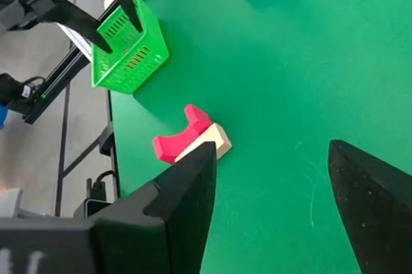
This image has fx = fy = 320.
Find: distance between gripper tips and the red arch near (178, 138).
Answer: The fingertips are 238 millimetres from the red arch near (178, 138).
